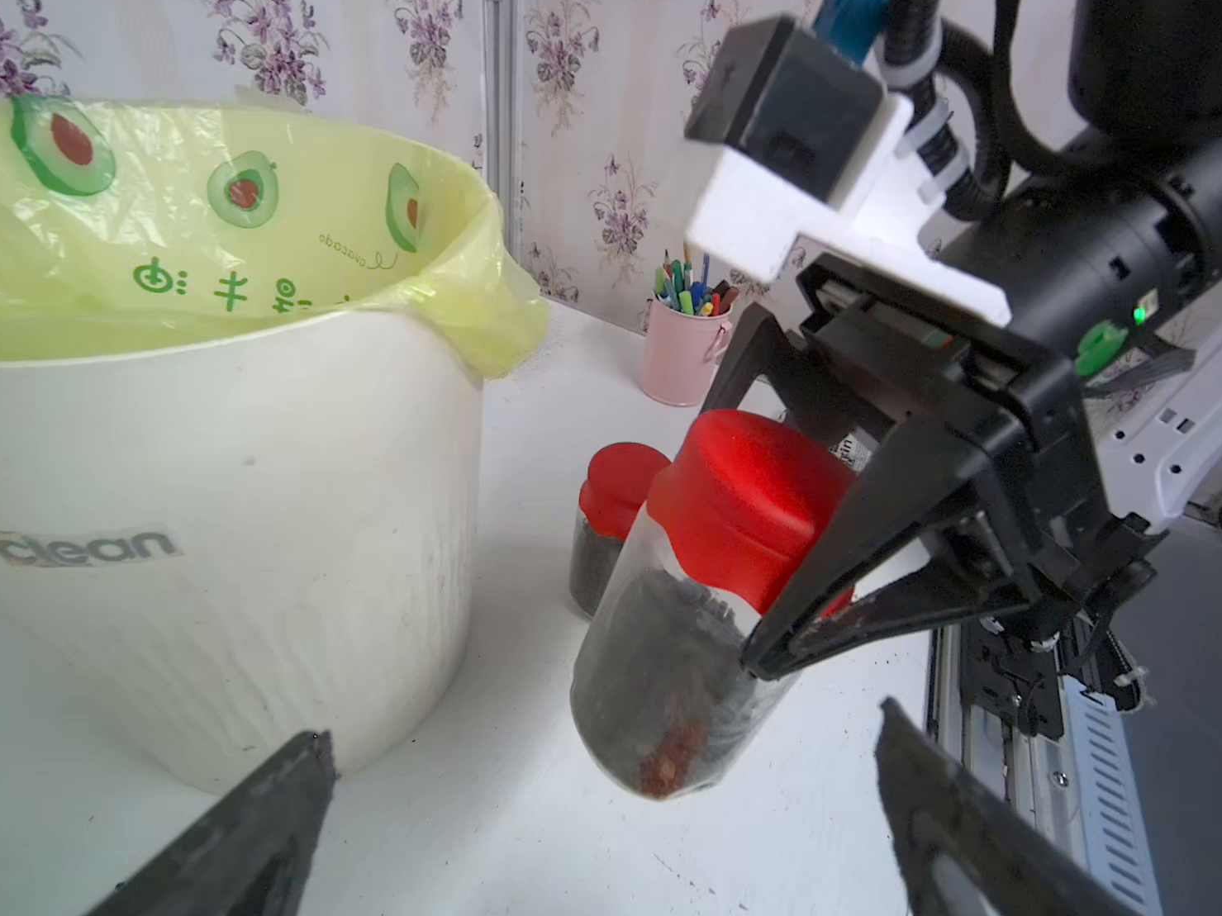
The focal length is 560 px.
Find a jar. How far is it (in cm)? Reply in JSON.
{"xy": [669, 704], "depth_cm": 19.2}
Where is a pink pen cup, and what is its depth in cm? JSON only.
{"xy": [686, 342], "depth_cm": 63.3}
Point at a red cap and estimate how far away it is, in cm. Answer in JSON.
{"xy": [752, 486], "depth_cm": 16.0}
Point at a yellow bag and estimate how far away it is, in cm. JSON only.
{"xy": [35, 225], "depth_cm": 27.2}
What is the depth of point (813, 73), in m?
0.113
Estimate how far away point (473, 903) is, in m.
0.308
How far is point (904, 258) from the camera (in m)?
0.130
